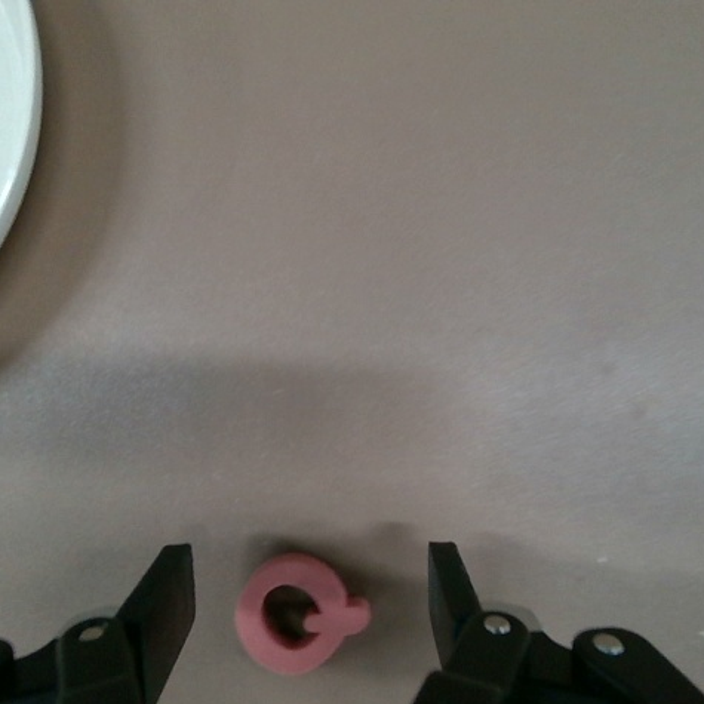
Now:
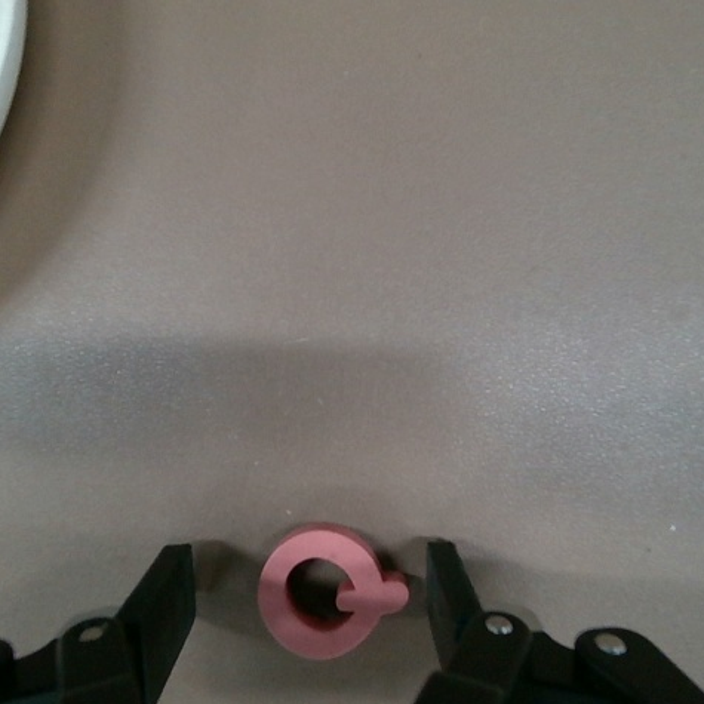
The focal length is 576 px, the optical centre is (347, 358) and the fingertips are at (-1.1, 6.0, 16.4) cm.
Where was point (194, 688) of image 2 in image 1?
[181, 701]
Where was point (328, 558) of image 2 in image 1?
[298, 585]
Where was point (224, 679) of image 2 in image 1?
[207, 692]
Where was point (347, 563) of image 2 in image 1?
[315, 590]
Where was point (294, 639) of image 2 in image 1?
[267, 656]
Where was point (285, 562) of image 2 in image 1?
[262, 586]
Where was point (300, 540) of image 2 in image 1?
[275, 567]
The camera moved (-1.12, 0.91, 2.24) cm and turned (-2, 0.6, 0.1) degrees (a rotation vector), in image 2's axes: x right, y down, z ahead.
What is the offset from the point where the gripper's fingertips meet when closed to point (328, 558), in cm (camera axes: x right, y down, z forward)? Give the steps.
Match in image 1: (298, 585)
Lens distortion: small
Corrected for the turn = (298, 585) rotated by (2, -0.6, -0.1) degrees = (293, 562)
Disparity in x = 293 − 328 = -35 px
Pixels from centre = 293 − 347 = -54 px
Depth = (focal length × move right − pixels from centre × move ahead) / disparity = (576 × (-1.12) − (-54) × 2.24) / (-35) = (-645.12 − (-120.96)) / (-35) = -524.16 / (-35) = 15.0 cm
Right of the camera = (x − centre x) × depth / focal length = (328 − 347) × 15.0 / 576 = -0.5 cm
Down from the camera = (y − centre y) × depth / focal length = (558 − 358) × 15.0 / 576 = 5.2 cm
Offset = (right, down, depth) − fingertips = (-0.5, 5.2, 15.0) − (-1.1, 6.0, 16.4) = (0.6, -0.8, -1.4) cm
Would the fingertips close on that exact spot? yes
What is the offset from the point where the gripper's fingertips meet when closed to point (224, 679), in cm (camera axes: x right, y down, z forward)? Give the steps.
Match in image 1: (207, 692)
Lens distortion: small
Corrected for the turn = (207, 692) rotated by (2, -0.6, -0.1) degrees = (204, 667)
Disparity in x = 204 − 224 = -20 px
Pixels from centre = 204 − 347 = -143 px
Depth = (focal length × move right − pixels from centre × move ahead) / disparity = (576 × (-1.12) − (-143) × 2.24) / (-20) = (-645.12 − (-320.32)) / (-20) = -324.8 / (-20) = 16.2 cm
Right of the camera ≈ -3.5 cm
Down from the camera ≈ 9.2 cm
Offset = (right, down, depth) − fingertips = (-3.5, 9.2, 16.2) − (-1.1, 6.0, 16.4) = (-2.4, 3.2, -0.2) cm
Would the fingertips close on that exact spot? no
